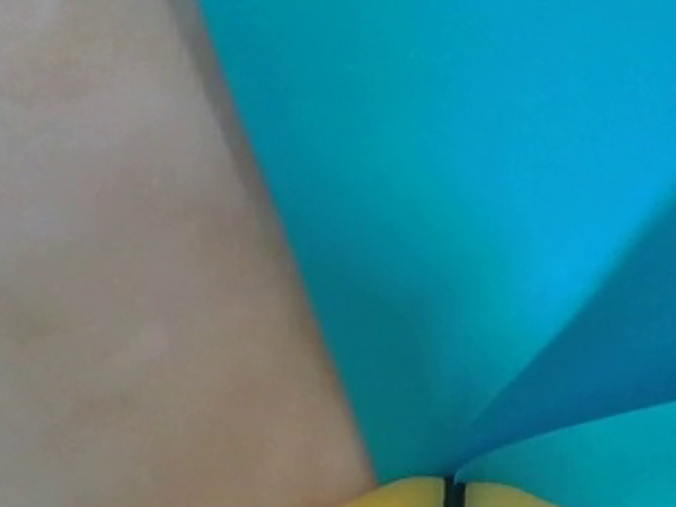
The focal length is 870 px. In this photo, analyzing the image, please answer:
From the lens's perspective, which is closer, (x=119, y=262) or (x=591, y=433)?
(x=119, y=262)

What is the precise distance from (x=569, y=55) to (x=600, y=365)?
0.035 meters

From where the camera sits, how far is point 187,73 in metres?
0.075

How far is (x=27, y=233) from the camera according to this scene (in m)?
0.075

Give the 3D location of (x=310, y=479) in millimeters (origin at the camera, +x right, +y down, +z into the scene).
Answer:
(-3, 23, 90)

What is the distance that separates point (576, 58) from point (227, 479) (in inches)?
2.13

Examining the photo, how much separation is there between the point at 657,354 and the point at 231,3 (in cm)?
6.2

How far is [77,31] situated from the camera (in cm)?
7.2

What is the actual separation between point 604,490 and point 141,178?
0.065 metres

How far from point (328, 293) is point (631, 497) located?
4.9 centimetres

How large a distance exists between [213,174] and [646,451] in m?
0.062

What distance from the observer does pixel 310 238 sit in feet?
0.268

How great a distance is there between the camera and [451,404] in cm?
9.1

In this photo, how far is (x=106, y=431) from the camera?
82 mm

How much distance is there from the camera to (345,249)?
0.273 feet

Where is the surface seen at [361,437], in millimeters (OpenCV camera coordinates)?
(3, 19, 90)

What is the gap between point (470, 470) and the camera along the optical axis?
3.69 inches

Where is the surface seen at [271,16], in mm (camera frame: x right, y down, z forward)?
(-6, -20, 75)

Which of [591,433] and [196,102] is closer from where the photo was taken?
[196,102]

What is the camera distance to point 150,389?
8.2 centimetres
